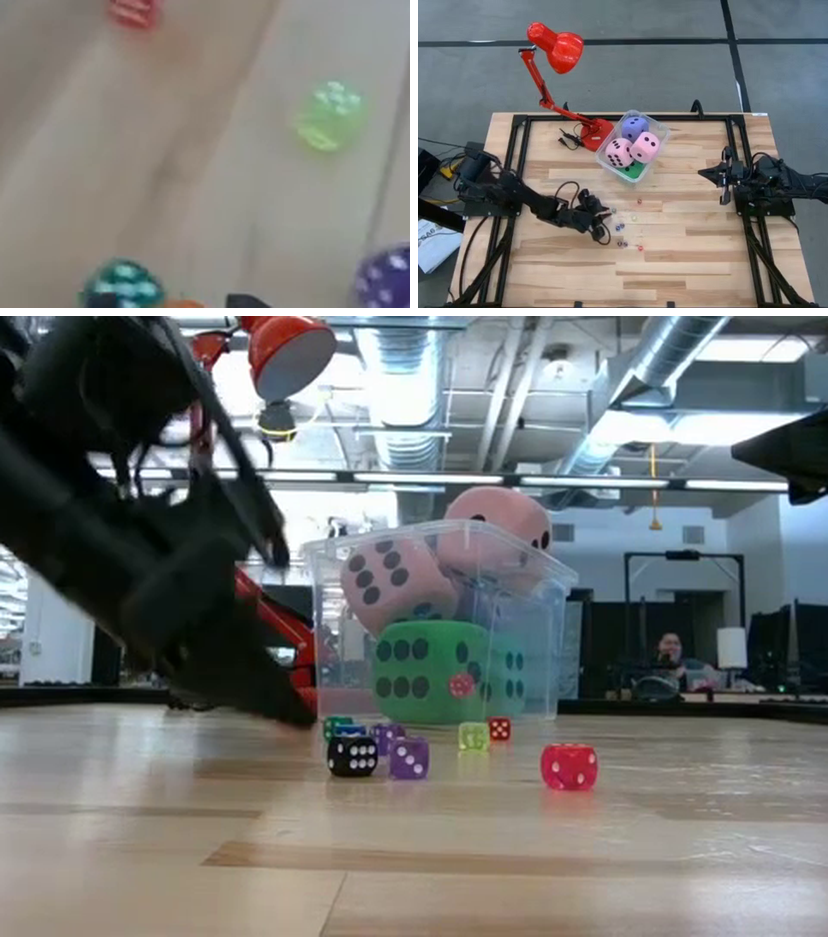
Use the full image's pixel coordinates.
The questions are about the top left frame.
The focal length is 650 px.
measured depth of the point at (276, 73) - 0.20 m
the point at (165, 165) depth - 0.17 m
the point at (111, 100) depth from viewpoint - 0.18 m
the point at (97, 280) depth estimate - 0.14 m
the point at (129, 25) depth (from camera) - 0.20 m
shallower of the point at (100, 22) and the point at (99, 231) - the point at (99, 231)
